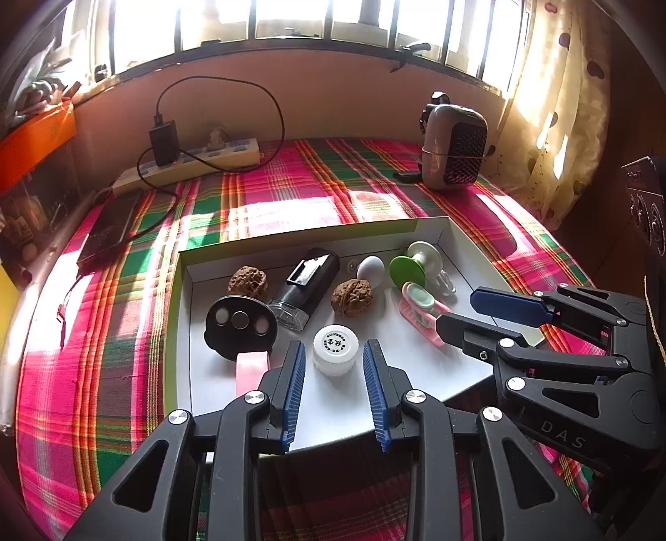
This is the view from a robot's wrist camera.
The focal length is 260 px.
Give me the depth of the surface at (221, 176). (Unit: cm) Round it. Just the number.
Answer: 33
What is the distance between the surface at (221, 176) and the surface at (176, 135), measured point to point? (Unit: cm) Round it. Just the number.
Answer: 13
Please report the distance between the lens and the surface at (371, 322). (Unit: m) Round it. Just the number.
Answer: 0.18
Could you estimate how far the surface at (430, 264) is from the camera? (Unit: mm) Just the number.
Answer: 194
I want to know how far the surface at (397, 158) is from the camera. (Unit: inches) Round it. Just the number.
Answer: 17
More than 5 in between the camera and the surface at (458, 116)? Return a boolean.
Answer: True
